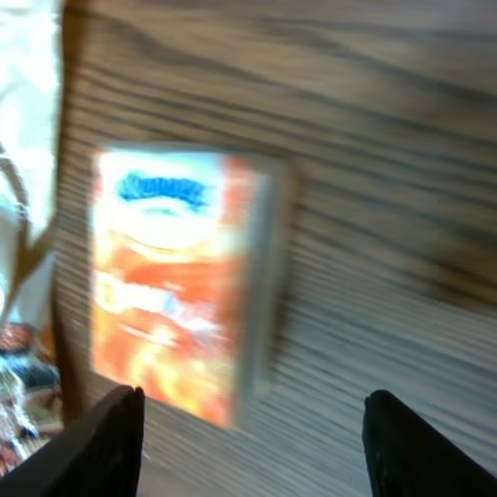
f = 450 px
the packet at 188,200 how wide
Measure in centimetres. Looks like 5.5 centimeters.
